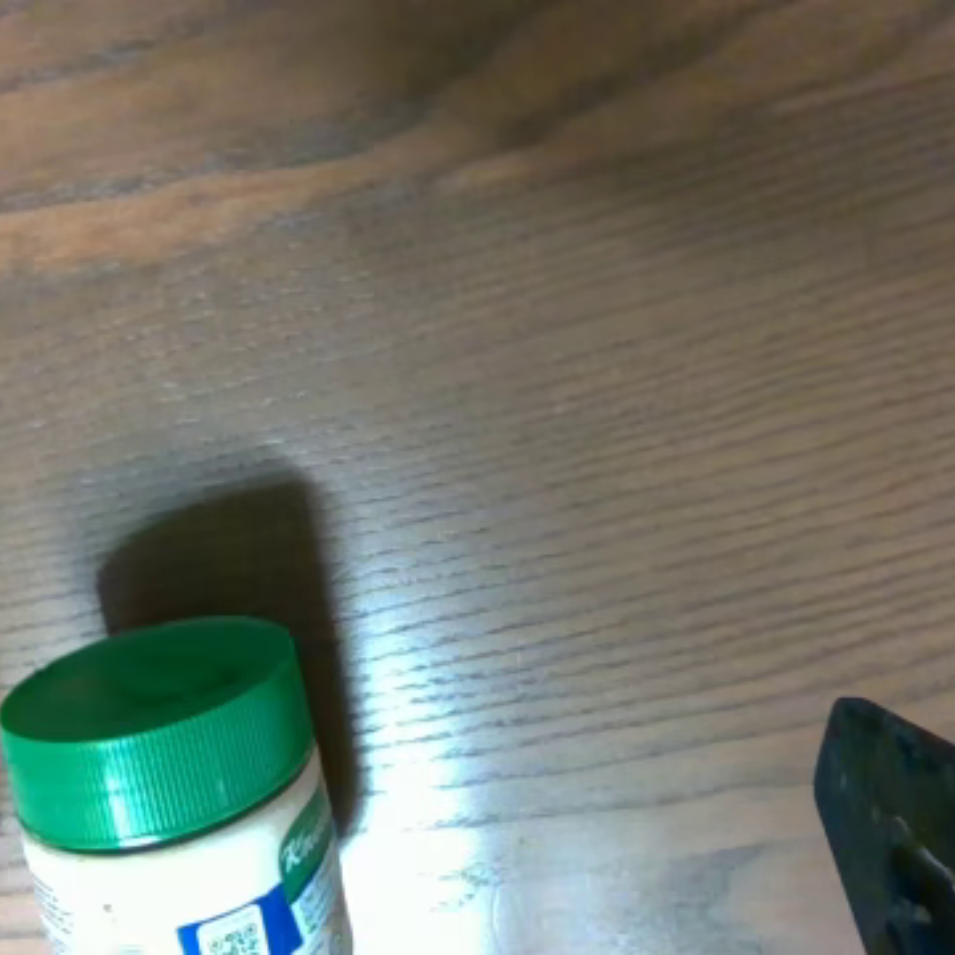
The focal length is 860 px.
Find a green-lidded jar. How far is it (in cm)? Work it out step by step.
Pixel: (157, 738)
Edge pixels: (24, 835), (320, 774)
Size in pixels = √((320 - 24)² + (835 - 774)²) = 302 px
Physical size ≈ 6.0 cm
Depth = focal length × physical size / size in pixels = 860 × 6.0 / 302 = 17.1 cm
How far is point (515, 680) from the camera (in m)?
0.221
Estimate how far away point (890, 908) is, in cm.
8.3
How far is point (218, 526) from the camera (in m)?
0.220
